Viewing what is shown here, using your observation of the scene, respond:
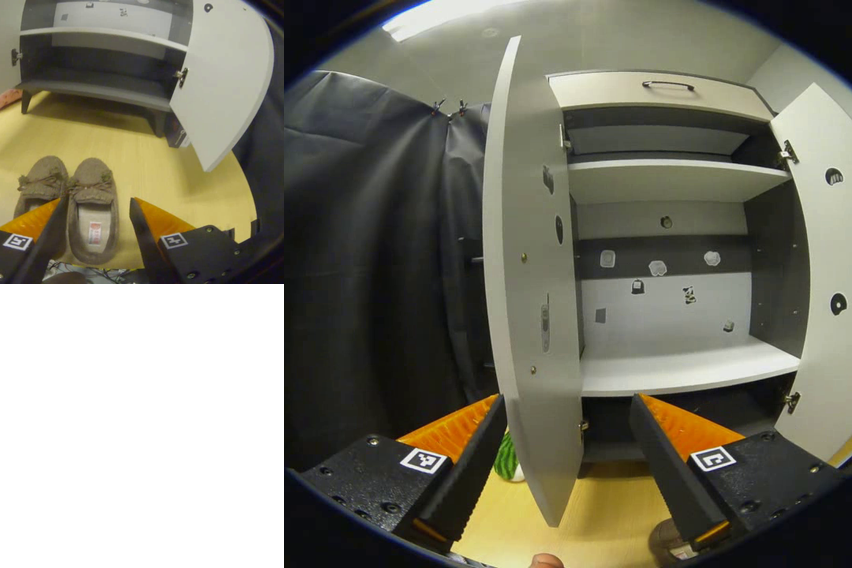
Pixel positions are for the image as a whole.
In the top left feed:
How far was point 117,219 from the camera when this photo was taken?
190mm

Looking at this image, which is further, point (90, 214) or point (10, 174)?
point (10, 174)

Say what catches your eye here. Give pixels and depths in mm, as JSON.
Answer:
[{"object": "white shoe cabinet", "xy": [101, 37], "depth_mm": 496}]

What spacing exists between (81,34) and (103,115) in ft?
1.44

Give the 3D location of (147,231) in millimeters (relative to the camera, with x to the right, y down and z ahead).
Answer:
(9, 72, 93)

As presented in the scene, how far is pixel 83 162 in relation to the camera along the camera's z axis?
255 millimetres

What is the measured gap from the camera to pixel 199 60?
27.9cm

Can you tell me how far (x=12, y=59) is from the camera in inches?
9.35

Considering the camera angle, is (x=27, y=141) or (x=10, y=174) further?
(x=27, y=141)

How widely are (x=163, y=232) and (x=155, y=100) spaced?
0.39 metres

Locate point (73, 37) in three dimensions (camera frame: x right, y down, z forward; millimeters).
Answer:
(-254, -527, 467)

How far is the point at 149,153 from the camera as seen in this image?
418 mm

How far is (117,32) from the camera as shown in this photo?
10.63 inches

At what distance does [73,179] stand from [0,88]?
324mm

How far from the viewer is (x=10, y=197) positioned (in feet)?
0.63

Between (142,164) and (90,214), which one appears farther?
(142,164)

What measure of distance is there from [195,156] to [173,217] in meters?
0.39

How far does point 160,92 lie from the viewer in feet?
1.65
